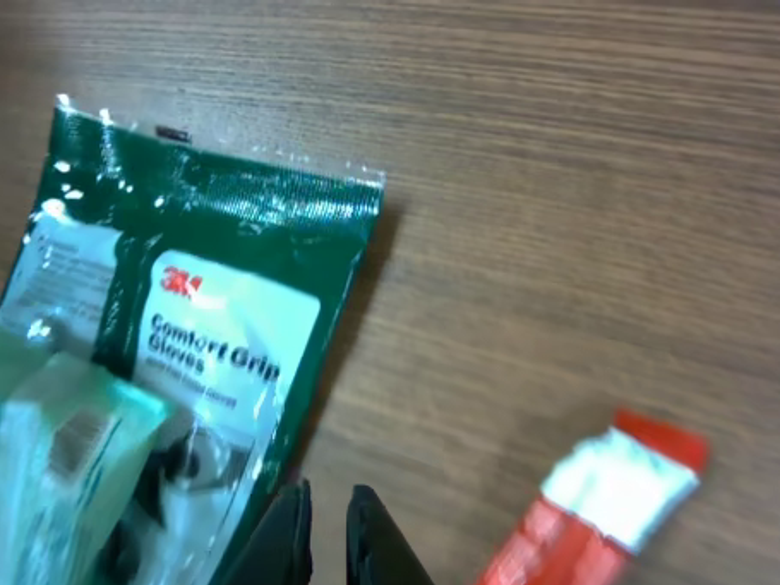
Suppose the picture is spun 180°: on which side of the barcode does the red packet at column 616, row 486 land, right or left?
A. left
B. right
A.
If you packed items into a bag while scanning the picture left to right, would the red packet at column 616, row 486 go in after the barcode?
A. yes
B. no
A.
